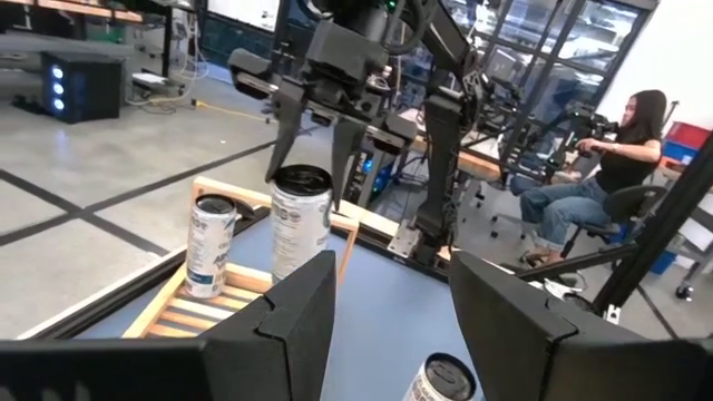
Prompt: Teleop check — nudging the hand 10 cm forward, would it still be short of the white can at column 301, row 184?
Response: yes

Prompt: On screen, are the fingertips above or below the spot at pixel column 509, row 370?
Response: Above.

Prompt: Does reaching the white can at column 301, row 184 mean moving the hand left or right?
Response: Left.

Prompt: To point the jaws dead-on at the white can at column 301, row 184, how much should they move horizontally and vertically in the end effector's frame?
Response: Left 6.6 cm, then down 4.3 cm.

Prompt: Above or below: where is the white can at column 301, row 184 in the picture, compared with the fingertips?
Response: Above.

